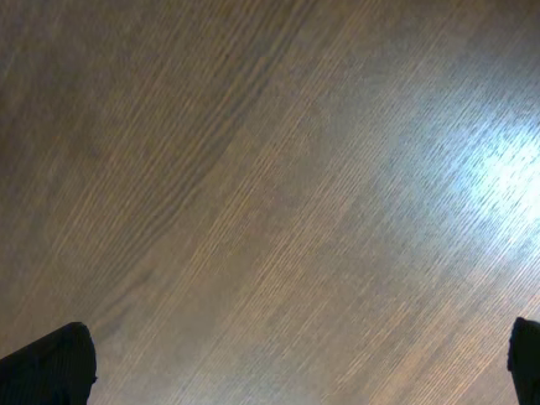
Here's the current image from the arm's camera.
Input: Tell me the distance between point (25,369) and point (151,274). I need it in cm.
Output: 24.5 cm
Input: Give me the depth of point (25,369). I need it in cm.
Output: 7.4 cm
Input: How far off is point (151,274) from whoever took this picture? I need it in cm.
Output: 31.3 cm
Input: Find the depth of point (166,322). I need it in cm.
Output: 32.4 cm
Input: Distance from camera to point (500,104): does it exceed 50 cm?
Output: no
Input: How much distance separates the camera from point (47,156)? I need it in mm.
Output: 289 mm
